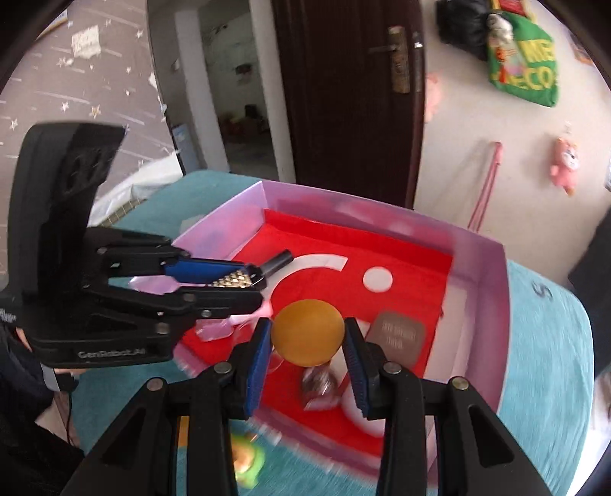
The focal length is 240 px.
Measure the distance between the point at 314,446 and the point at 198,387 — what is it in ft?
0.368

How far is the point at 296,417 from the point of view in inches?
6.13

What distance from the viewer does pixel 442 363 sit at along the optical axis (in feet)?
0.562

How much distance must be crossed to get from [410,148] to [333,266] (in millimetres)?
707

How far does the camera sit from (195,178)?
55.9cm

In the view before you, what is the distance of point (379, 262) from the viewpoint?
260 millimetres

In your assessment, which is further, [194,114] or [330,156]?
[194,114]

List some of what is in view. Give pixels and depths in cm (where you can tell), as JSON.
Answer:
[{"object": "green bag", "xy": [523, 69]}, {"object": "amber disc", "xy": [307, 331], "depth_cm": 11.0}]

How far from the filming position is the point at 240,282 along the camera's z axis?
152mm

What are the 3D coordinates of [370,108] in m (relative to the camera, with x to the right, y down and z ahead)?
(0.247, -0.604, 0.732)

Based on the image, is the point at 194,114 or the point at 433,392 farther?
the point at 194,114

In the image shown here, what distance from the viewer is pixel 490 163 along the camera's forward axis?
0.749 meters

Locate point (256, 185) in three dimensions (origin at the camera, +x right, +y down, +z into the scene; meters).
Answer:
(-0.068, -0.108, 0.299)

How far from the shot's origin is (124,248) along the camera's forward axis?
0.125 meters

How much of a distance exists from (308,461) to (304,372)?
7.5 cm

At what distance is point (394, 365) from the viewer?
0.251ft

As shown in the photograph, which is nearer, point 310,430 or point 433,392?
point 433,392

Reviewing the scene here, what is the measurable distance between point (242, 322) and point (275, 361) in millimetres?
52
